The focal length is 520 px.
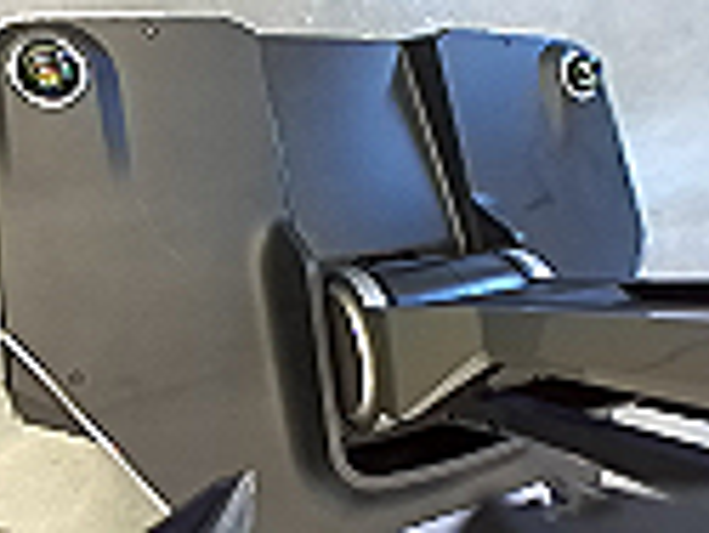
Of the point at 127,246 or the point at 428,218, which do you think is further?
the point at 428,218

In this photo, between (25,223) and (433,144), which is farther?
(433,144)

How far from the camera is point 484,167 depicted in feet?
1.753

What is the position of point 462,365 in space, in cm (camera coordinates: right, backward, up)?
(6.3, -30.7, -5.9)

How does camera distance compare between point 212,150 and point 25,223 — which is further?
point 212,150

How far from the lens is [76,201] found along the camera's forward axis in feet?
1.228

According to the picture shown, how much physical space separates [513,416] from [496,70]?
403mm

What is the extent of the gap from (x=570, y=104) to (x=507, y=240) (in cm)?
19.9

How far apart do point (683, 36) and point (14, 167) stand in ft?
4.189

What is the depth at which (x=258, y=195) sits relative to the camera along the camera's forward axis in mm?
427

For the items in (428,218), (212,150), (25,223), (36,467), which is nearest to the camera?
(25,223)

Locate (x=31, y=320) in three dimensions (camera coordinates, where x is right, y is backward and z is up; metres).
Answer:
(-0.229, -0.352, -0.038)

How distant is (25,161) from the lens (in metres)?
0.364

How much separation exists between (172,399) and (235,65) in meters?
0.284

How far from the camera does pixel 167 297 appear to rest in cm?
38.7

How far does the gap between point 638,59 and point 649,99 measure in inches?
3.26

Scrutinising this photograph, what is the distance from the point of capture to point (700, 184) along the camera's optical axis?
3.688 feet

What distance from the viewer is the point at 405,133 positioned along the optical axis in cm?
54.5

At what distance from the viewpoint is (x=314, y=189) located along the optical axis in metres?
0.484

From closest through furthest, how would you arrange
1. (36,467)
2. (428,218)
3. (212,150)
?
(212,150)
(428,218)
(36,467)

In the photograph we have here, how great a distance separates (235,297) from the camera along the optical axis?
1.326 ft

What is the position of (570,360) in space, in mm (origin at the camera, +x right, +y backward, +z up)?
(109, -268, -47)

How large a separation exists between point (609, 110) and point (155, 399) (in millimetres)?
581
